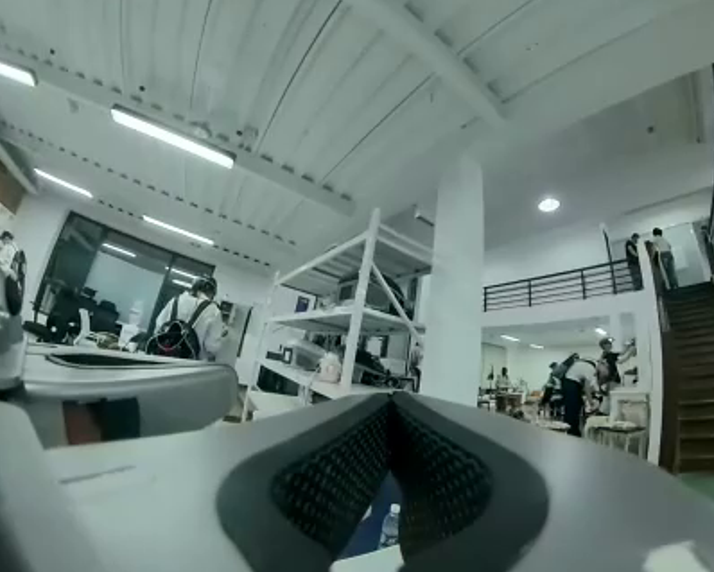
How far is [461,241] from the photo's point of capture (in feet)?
5.111

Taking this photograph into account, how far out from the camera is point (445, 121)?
1772 mm

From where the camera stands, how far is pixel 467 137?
1.735m

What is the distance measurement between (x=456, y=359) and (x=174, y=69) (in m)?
3.014

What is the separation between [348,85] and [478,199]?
1244 mm

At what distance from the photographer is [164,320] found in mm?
1710

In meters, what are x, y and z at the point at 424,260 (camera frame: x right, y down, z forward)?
(0.446, -0.166, 1.762)

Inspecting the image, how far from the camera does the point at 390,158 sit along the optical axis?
2325 millimetres

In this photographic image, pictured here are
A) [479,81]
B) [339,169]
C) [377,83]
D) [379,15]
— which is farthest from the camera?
[339,169]

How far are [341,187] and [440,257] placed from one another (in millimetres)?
1724

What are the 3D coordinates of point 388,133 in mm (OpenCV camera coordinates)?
(236, -1262, 2035)

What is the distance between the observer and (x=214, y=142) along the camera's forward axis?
2.455 m

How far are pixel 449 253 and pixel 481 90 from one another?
1067 mm

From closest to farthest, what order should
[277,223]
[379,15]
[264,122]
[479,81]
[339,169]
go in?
[379,15]
[479,81]
[264,122]
[339,169]
[277,223]

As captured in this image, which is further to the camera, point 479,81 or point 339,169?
point 339,169

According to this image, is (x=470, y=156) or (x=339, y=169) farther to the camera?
(x=339, y=169)

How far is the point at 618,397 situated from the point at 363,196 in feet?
11.999

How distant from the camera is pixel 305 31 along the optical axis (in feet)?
4.284

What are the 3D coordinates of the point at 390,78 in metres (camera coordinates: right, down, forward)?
(0.189, -1.409, 1.534)

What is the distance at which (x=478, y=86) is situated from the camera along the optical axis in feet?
4.290

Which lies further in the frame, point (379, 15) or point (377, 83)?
point (377, 83)

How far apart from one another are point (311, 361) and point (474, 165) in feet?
6.709

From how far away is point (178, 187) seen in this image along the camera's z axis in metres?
3.549
